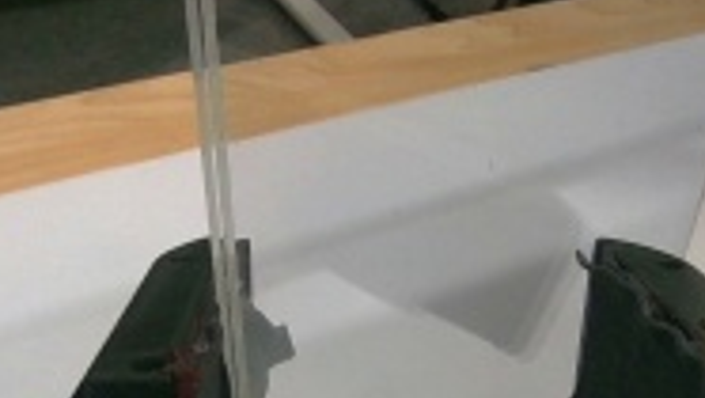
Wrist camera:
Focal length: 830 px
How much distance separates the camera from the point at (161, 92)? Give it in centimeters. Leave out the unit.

40.0

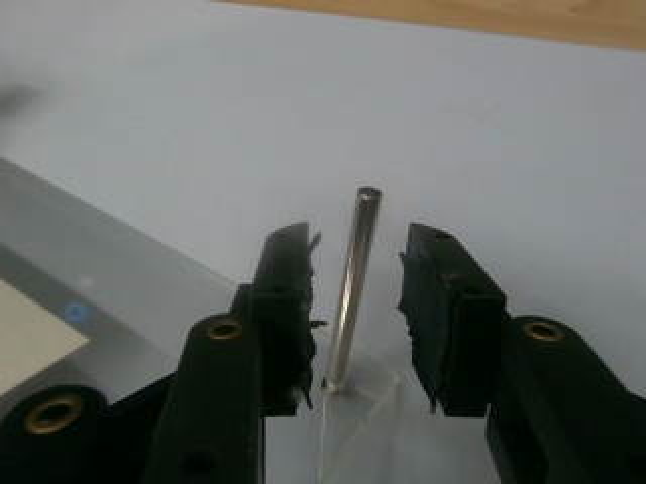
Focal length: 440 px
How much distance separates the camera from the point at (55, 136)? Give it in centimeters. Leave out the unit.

27.3

